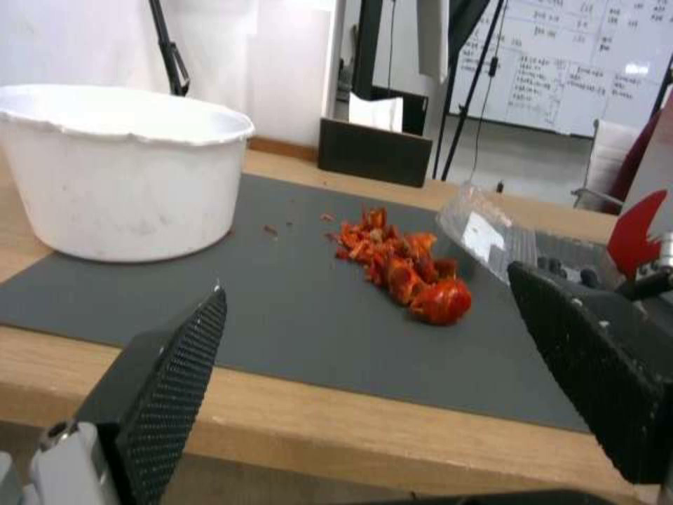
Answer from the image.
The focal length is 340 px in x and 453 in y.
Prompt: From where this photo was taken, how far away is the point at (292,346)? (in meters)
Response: I'd say 0.251 meters.

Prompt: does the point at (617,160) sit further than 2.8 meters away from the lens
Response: No

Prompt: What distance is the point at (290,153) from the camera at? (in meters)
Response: It's about 0.747 meters away.

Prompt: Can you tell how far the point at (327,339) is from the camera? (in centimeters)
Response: Maybe 26.3 centimeters.

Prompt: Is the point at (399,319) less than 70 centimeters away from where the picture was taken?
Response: Yes

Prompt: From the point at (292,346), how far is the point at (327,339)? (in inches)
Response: Around 1.1 inches.

